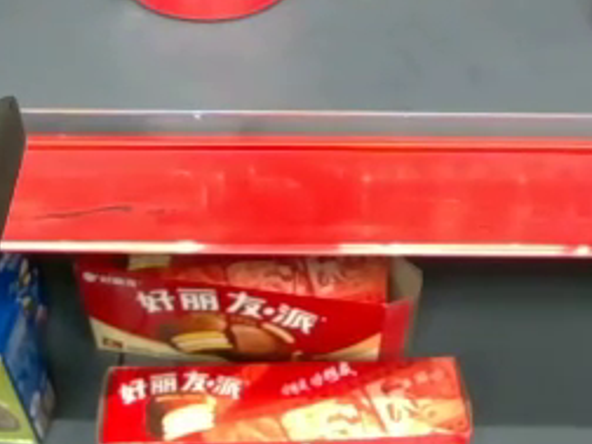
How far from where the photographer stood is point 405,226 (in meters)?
0.265

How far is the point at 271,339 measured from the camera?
61.9cm

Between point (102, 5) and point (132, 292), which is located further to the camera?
point (132, 292)

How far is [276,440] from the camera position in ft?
1.743

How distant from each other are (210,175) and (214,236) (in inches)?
0.90

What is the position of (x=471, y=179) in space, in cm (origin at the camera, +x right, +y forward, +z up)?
(5.8, 25.7, 1.5)

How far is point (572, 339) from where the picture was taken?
696 mm

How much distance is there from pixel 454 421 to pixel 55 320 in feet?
1.137

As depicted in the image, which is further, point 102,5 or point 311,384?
point 311,384

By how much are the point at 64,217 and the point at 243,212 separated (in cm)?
6.2

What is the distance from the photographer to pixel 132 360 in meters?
0.671

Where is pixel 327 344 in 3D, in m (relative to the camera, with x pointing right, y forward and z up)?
(0.023, 0.606, -0.093)

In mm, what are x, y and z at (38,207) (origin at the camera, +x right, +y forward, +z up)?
(-89, 261, 5)

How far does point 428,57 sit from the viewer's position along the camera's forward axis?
0.279 m

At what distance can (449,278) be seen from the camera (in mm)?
720

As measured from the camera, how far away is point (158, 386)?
0.549 m

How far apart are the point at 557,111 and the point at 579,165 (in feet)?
0.065

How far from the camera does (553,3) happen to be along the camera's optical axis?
0.303 meters

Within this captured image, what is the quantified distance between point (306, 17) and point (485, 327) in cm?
46.8

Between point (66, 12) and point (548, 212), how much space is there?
0.195 m

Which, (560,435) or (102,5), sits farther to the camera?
(560,435)
